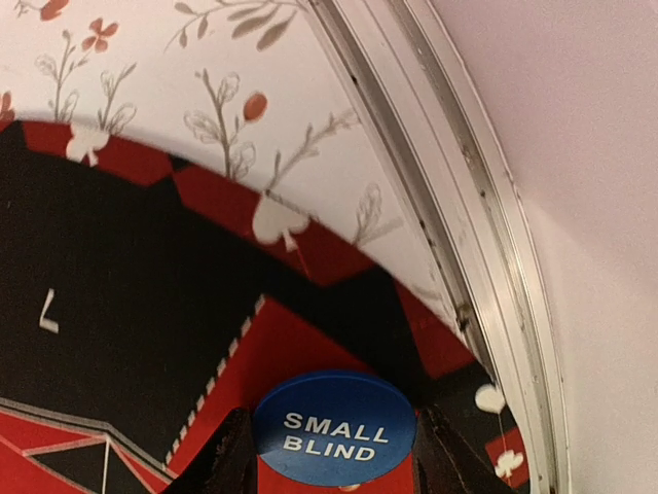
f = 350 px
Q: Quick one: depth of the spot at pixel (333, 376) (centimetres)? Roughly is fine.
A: 9 centimetres
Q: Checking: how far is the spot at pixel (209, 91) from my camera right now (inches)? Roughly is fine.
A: 3 inches
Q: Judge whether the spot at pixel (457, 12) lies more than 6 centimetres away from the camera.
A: Yes
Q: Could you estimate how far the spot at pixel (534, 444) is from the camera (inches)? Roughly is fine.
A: 4 inches
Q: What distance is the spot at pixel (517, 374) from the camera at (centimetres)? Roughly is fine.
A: 10 centimetres
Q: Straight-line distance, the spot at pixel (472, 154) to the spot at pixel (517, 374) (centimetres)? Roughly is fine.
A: 8 centimetres
